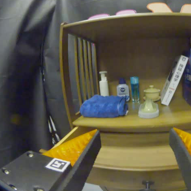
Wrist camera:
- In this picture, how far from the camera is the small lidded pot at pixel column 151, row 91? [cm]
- 56.6 centimetres
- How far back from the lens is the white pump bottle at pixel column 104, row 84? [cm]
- 66.0 centimetres
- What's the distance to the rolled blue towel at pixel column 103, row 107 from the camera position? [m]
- 0.473 metres
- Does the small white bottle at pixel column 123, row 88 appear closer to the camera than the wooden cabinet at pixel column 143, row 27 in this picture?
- Nope
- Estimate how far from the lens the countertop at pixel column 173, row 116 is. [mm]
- 387 millimetres
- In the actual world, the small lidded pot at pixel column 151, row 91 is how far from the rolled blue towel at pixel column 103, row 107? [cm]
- 25.3 centimetres
